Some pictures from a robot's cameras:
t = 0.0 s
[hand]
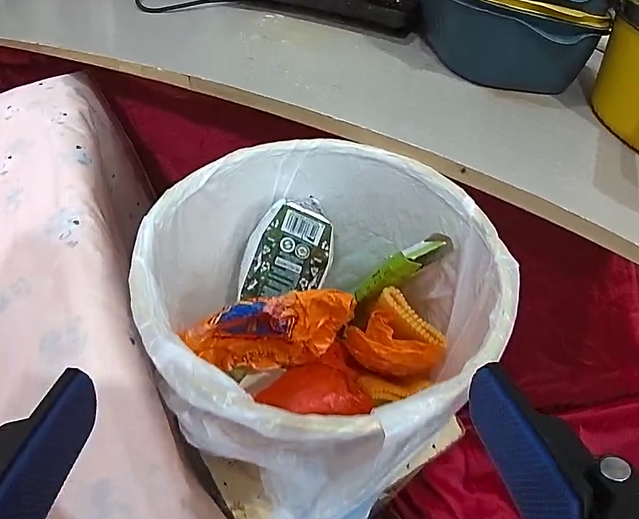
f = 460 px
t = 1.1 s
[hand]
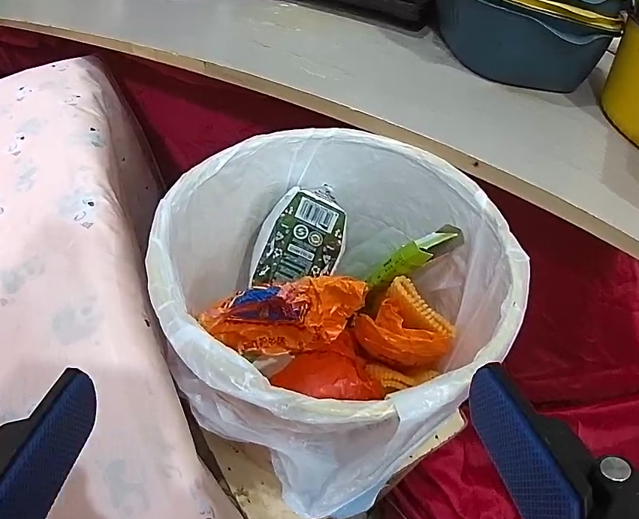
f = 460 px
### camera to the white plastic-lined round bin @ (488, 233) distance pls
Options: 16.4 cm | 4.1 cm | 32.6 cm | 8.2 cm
32.6 cm

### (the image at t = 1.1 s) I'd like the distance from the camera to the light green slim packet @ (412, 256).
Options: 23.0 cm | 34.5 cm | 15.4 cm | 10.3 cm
34.5 cm

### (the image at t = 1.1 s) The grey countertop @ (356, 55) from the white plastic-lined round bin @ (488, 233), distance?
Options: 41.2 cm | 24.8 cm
24.8 cm

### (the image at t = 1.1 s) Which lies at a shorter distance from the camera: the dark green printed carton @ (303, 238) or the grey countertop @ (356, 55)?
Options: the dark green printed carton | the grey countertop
the dark green printed carton

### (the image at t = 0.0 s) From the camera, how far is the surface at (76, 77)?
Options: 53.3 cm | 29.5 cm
53.3 cm

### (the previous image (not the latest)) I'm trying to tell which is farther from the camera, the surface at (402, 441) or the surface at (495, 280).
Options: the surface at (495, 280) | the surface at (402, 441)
the surface at (495, 280)

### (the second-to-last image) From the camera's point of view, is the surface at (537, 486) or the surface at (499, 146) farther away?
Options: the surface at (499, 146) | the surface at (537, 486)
the surface at (499, 146)

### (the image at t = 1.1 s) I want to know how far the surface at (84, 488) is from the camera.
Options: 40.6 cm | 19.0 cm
19.0 cm

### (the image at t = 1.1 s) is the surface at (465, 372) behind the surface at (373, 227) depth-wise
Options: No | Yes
No

